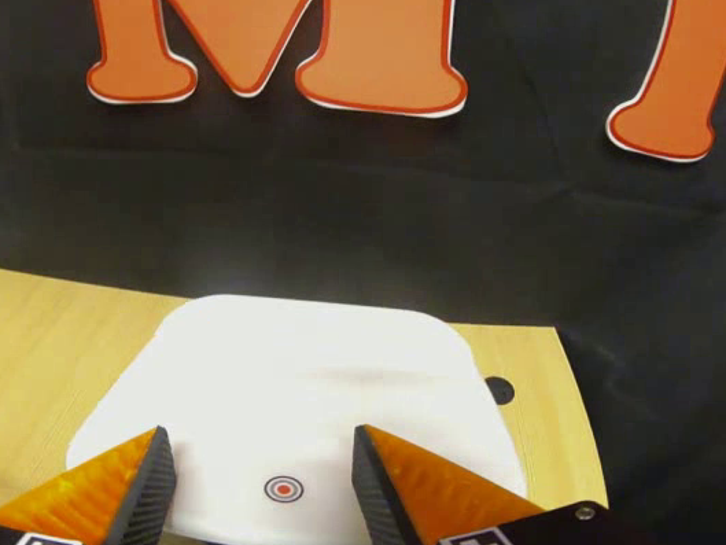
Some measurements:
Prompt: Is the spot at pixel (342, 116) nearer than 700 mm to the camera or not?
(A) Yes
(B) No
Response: (A)

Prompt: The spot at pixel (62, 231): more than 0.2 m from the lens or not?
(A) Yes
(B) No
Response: (A)

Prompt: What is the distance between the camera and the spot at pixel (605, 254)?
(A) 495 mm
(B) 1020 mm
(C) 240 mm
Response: (A)

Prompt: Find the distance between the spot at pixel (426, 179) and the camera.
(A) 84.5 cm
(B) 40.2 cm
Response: (B)

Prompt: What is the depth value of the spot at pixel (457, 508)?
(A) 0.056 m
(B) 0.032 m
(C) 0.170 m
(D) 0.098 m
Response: (D)

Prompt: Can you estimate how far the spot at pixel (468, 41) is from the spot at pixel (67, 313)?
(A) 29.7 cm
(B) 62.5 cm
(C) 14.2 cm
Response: (B)

